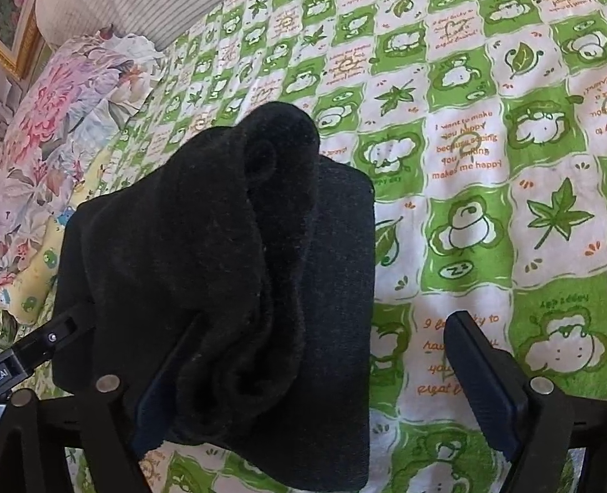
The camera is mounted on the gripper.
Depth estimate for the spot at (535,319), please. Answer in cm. 9.5 centimeters.
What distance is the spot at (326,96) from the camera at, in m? 0.215 meters.
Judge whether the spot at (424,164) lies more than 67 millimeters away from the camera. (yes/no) Yes.
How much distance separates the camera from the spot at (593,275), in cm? 8.4 centimeters.
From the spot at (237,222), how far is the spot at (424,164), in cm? 10.1 centimeters.
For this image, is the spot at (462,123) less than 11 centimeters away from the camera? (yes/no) No.
